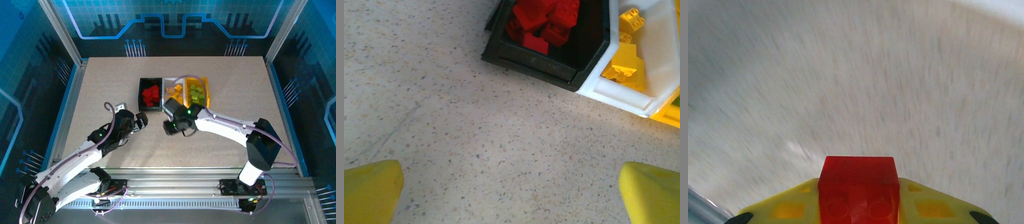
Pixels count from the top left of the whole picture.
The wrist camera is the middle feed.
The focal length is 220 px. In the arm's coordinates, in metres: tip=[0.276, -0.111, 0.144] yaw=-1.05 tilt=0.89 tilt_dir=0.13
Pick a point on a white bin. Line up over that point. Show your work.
White bin: pixel (660, 25)
Going straight down, the gripper lands at: (450, 169)
Error right in the image ≈ 0.272 m
Error up in the image ≈ 0.199 m
Image right, in the arm's axes = (cos(yaw), sin(yaw)) = (cos(-1.05), sin(-1.05)) = (0.498, -0.867)
Image up, in the arm's axes = (-sin(yaw), cos(yaw)) = (0.867, 0.498)
Move = error right × image right + error up × image up = 0.272 × (0.498, -0.867) + 0.199 × (0.867, 0.498) = (0.308, -0.137) m
Target = tip + move = (0.276, -0.111) + (0.308, -0.137) = (0.584, -0.248) m
Distance to move = √(0.308² + (-0.137)²) = 0.337 m
Already lined up (within 0.02 m)? 0.337 ≥ 0.02, so no
